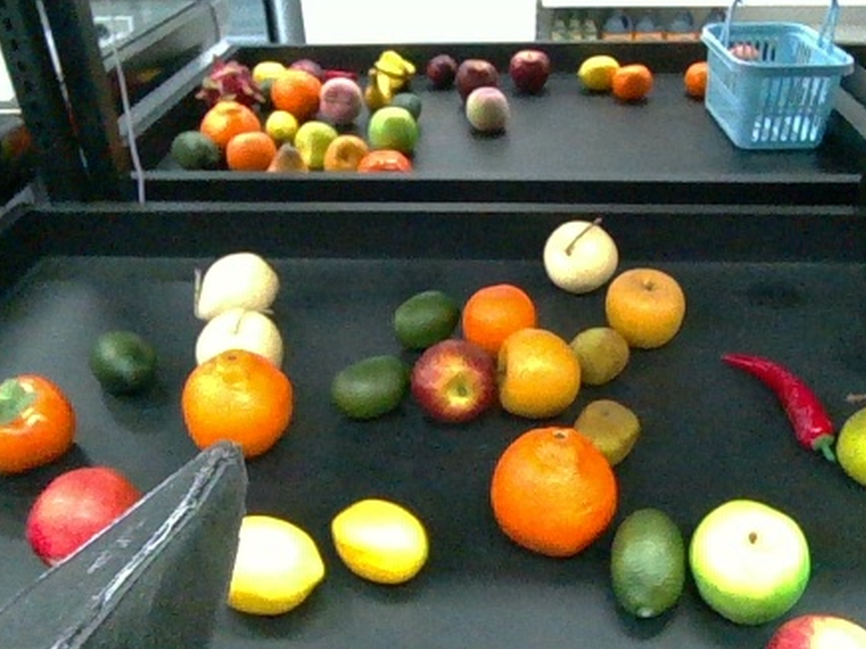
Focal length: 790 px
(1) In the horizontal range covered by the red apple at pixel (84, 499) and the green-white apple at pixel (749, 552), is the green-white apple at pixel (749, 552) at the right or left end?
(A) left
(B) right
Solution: (B)
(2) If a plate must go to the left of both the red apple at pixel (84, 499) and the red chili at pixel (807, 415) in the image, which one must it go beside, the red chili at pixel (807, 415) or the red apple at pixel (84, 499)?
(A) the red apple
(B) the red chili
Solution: (A)
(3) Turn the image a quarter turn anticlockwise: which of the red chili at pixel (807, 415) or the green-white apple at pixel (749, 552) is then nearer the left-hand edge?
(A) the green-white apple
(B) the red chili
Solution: (B)
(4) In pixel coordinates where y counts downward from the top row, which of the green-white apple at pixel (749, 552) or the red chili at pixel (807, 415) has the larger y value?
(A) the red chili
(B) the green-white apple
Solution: (B)
